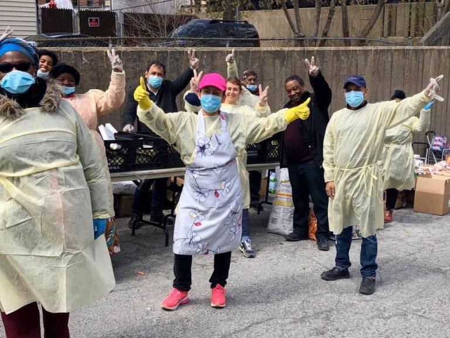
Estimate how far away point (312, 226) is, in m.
7.06
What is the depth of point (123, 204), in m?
7.78
